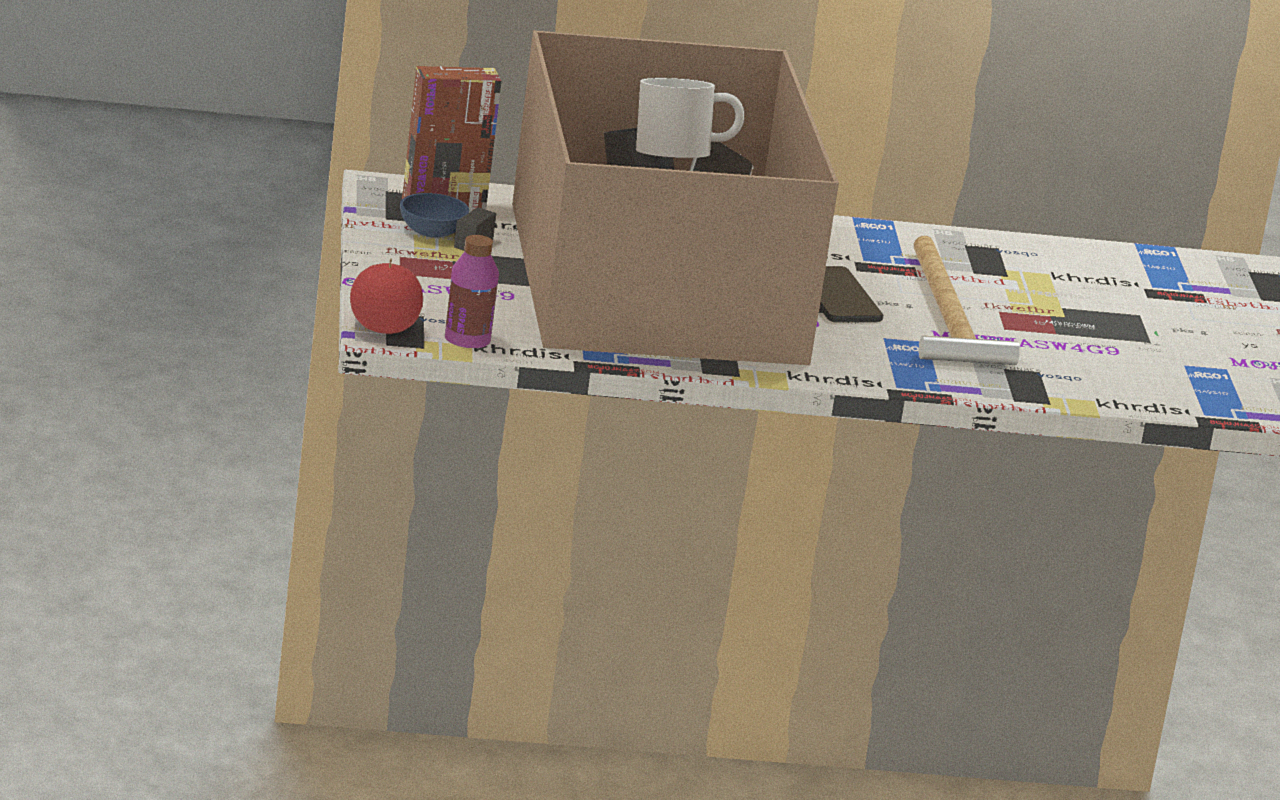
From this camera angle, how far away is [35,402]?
636.2 centimetres

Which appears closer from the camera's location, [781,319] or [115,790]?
[781,319]

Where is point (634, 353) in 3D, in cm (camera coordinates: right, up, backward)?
(-0.6, 5.1, -464.1)

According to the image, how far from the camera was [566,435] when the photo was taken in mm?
5430

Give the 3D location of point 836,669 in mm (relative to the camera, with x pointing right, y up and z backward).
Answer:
(262, -359, -5603)

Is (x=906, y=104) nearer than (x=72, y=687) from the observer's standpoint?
Yes

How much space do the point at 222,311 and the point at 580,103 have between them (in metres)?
1.919

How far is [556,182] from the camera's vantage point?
4.602 meters

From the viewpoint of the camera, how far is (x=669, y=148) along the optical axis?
4.759 m

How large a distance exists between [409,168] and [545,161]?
0.836 feet

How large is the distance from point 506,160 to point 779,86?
46.6 centimetres

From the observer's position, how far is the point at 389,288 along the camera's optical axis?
179.70 inches

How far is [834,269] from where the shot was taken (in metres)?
4.905

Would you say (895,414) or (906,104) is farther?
(906,104)

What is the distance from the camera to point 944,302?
15.830 ft

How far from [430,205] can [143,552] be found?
49.14 inches

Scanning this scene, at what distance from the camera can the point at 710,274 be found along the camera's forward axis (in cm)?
460.9
